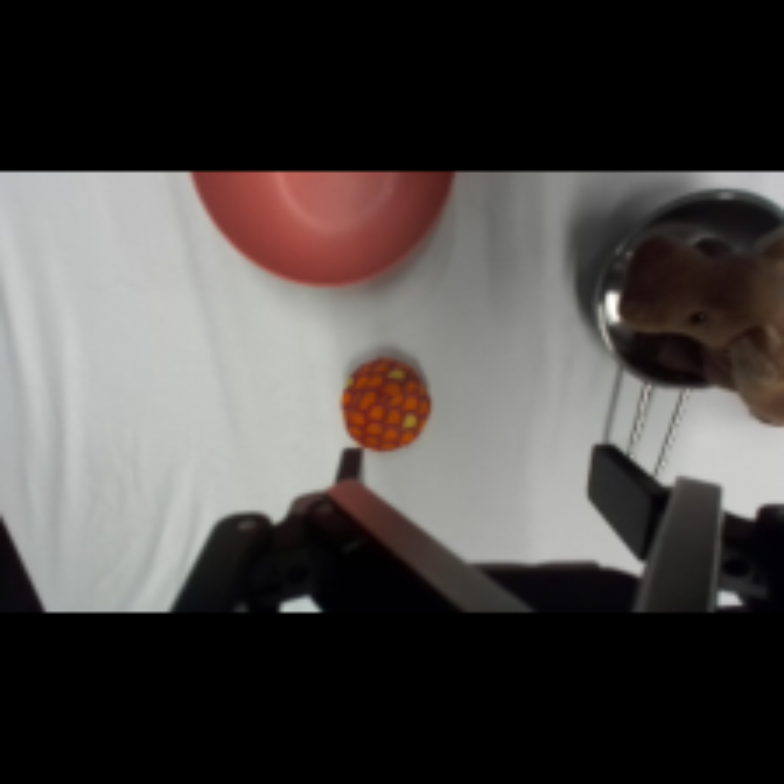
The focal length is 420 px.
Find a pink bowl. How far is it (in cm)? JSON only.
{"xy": [299, 225], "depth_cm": 32.8}
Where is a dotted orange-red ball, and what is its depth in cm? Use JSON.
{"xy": [386, 404], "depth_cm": 32.4}
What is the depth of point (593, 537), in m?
0.406
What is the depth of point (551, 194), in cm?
31.8
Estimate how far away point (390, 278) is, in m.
0.344
